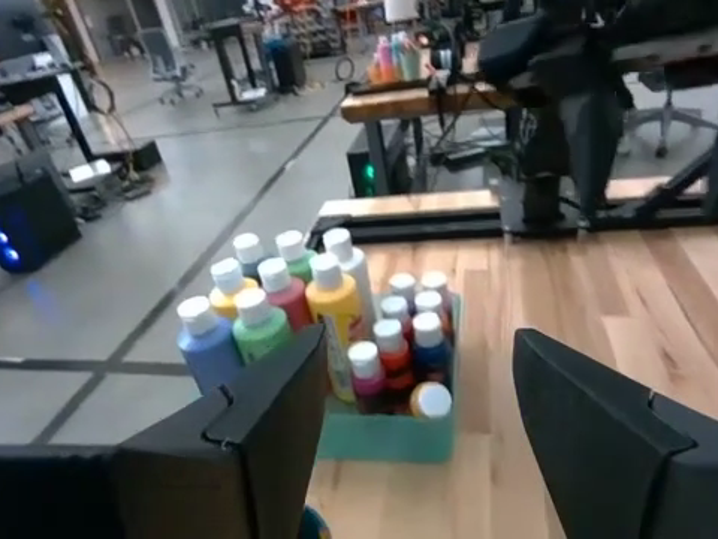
In the photo, the blue bottle at (205, 337) is found to the left of the gripper.
The green tray at (395, 439) sits 13.4 inches from the gripper's fingertips.
The axial distance from the jaws to the blue bottle at (205, 337) is 11.0 inches.
